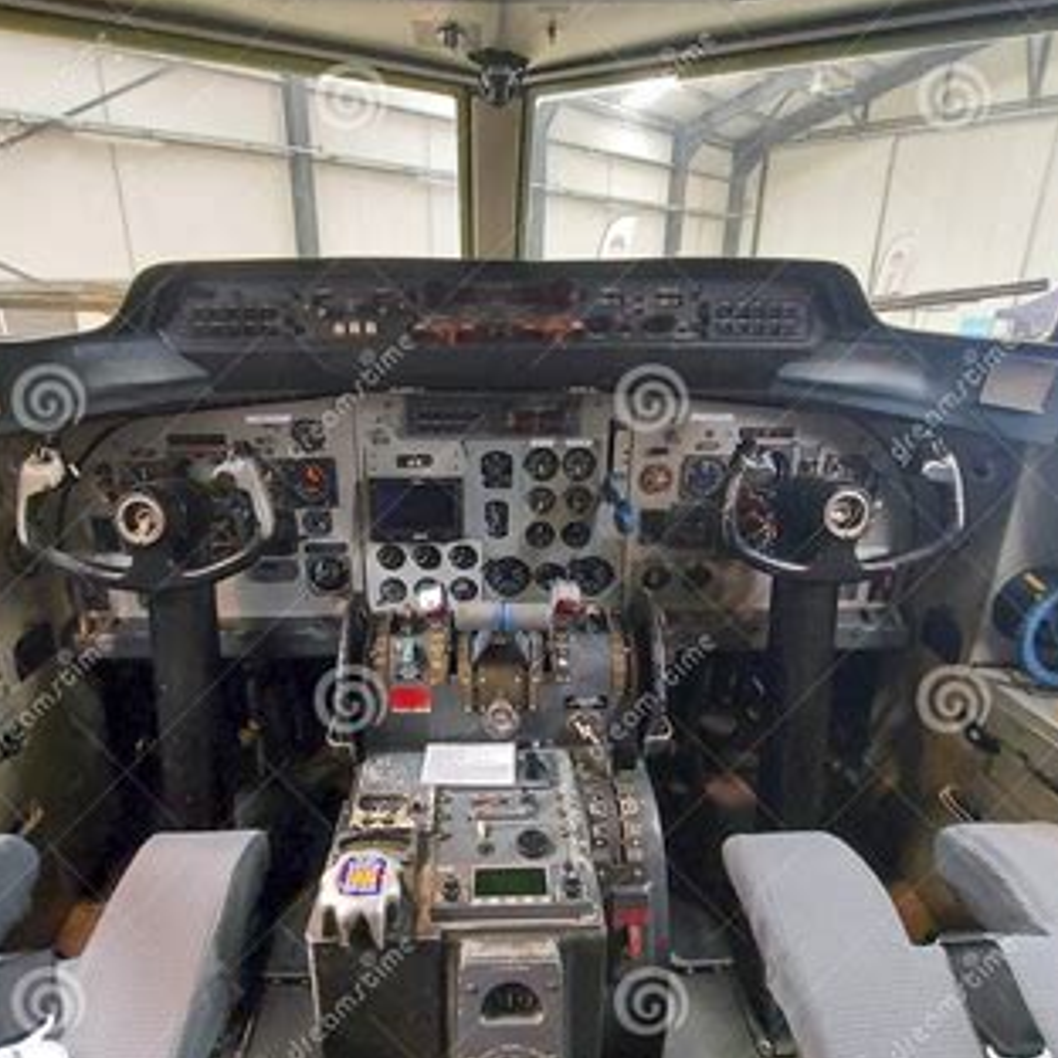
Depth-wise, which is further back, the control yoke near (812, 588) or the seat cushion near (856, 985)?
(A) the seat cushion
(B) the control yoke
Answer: B
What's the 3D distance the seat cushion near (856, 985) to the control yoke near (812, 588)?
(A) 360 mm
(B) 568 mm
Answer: B
